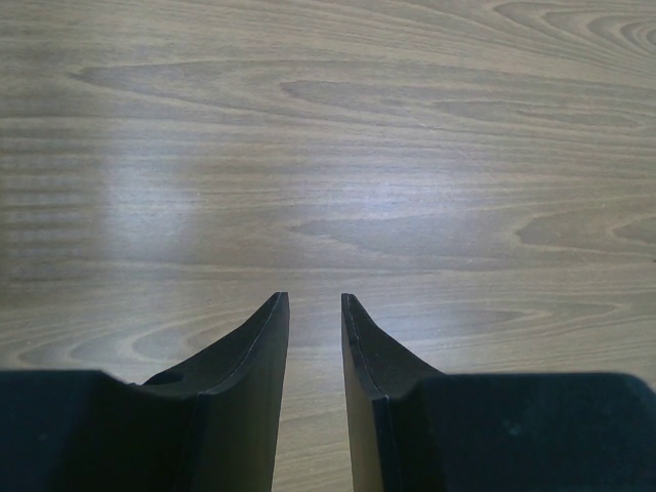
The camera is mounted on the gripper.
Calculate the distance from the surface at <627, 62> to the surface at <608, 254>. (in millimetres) 168 mm
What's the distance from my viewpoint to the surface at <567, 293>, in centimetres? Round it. 36 cm
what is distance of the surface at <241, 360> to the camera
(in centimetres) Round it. 8 cm
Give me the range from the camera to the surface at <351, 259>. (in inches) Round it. 12 in
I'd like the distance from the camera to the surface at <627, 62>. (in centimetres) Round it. 34 cm
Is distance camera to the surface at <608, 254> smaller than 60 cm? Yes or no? yes
